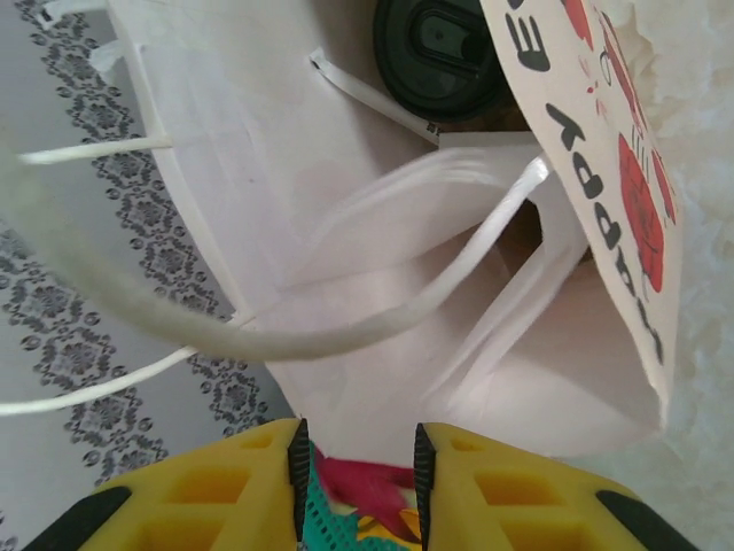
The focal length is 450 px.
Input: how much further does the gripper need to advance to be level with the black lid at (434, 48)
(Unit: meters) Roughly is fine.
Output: Approx. 0.19m.
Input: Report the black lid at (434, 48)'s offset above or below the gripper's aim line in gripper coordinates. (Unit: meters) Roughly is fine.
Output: Go 0.08m up.
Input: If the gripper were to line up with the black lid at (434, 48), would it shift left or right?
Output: Should be right.
